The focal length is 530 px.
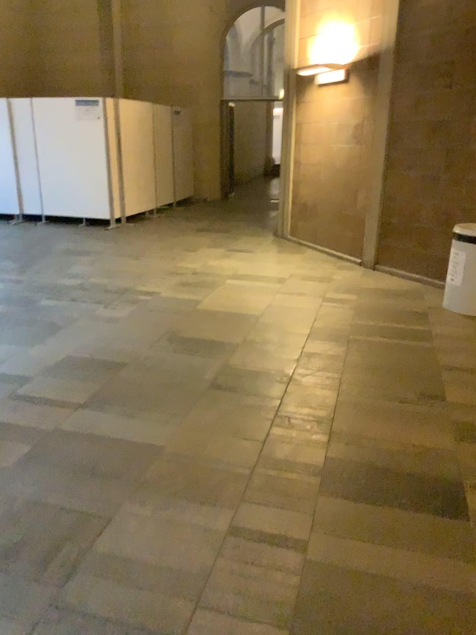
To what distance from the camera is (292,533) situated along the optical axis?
1989mm

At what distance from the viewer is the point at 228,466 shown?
239 centimetres

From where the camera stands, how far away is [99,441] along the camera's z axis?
2.56m

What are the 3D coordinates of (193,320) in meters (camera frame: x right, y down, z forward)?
(-0.35, 0.08, 4.22)

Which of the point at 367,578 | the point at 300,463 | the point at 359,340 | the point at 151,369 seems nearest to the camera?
the point at 367,578

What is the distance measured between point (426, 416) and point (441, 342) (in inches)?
46.1

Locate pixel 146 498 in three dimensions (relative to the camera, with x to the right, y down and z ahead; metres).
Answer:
(-0.37, 0.77, 2.16)

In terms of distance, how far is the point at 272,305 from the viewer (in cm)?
462

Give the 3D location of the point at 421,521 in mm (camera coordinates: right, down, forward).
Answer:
(723, 824, 2064)

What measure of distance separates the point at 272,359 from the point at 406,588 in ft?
6.23

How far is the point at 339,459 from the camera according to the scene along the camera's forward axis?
246 cm

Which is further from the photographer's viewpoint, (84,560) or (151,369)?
(151,369)

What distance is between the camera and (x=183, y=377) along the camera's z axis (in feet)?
10.7

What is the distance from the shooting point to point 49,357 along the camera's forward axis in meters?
3.49

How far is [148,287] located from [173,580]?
3.46 m

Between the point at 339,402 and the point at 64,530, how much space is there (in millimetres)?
1623

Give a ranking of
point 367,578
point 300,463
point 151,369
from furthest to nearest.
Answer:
point 151,369 > point 300,463 > point 367,578

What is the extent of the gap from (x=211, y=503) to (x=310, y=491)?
42 centimetres

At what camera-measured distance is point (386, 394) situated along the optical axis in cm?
309

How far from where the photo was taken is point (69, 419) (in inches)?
108

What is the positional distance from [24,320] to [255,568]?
2.99m

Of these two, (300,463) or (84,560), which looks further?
(300,463)
